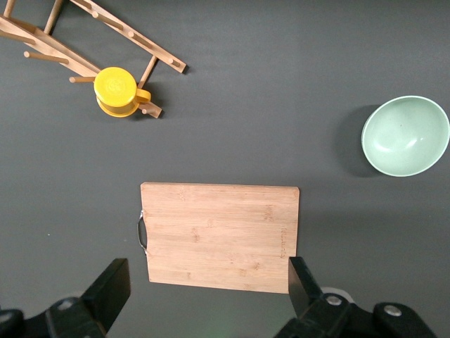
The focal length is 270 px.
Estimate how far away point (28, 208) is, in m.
0.647
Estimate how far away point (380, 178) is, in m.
0.521
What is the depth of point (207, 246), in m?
0.591
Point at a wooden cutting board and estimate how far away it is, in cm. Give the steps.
Position in the image: (221, 236)
Edges: (147, 234), (296, 240)
Size in pixels = sqrt((296 - 147)^2 + (240 - 234)^2) = 149 px
Real size: about 32.3 cm
Distance = focal length * real size / size in pixels = 270 * 32.3 / 149 = 58.5 cm
